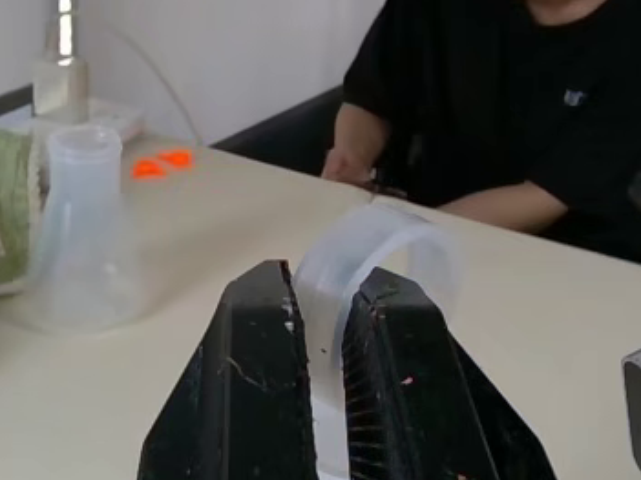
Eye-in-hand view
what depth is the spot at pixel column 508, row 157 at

~104.3 cm.

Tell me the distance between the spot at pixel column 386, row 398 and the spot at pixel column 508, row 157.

~101.4 cm.

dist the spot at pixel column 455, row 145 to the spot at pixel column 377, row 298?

~103.7 cm.

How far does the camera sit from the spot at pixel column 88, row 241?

~47.7 cm.

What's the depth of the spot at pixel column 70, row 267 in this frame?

~47.6 cm.

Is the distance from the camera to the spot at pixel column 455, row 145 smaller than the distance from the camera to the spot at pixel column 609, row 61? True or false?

False.

